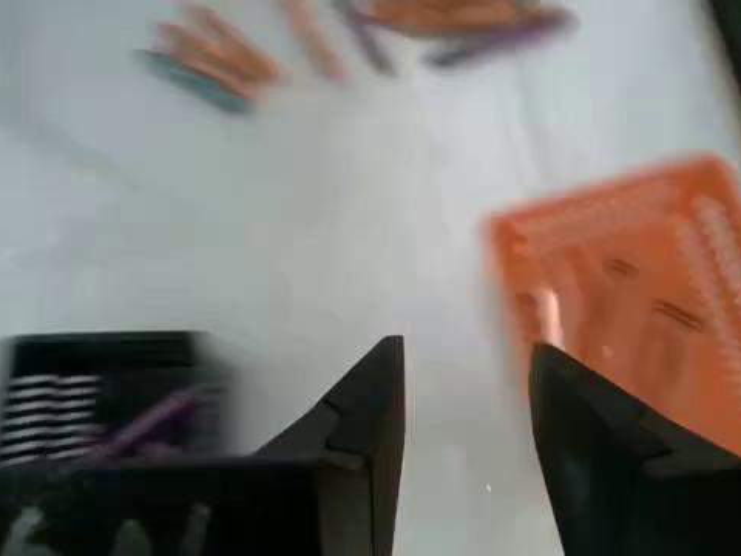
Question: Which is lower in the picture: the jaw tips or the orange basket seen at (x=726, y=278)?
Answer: The jaw tips.

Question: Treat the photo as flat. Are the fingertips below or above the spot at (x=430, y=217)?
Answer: Below.

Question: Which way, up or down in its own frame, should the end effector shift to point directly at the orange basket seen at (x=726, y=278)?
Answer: Down.

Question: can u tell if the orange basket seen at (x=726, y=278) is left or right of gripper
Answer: Right.

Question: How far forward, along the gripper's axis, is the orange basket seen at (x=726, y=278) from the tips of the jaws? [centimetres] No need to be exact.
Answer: 12 cm.

